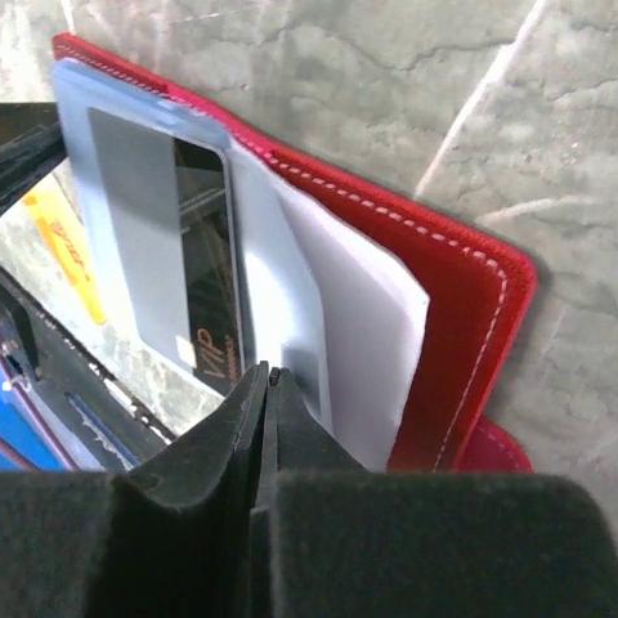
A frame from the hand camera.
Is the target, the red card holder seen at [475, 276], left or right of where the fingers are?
I'm going with right.
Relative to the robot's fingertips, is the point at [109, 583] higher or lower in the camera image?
In the camera image, the point at [109, 583] appears lower than the robot's fingertips.
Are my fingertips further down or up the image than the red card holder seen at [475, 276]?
The fingertips are further down in the image.
